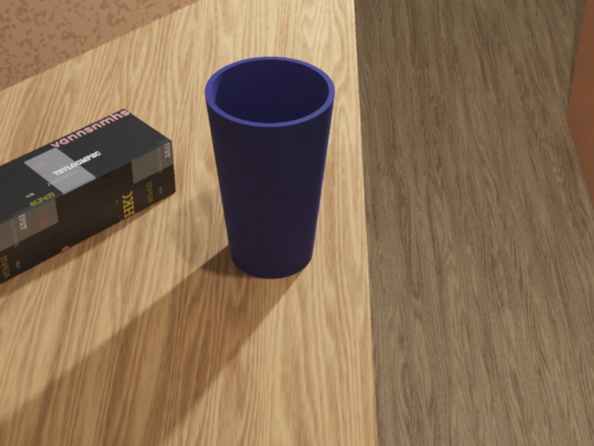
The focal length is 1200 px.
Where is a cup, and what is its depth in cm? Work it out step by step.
Position in the image: (270, 159)
Opposite edges: (264, 56), (298, 271)
Size in pixels = √((298 - 264)² + (271 - 56)²) = 218 px
Physical size ≈ 11.6 cm
Depth = focal length · physical size / size in pixels = 1200 · 11.6 / 218 = 63.9 cm
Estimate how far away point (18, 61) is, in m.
0.789
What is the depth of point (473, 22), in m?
2.761
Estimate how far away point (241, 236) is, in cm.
63.0
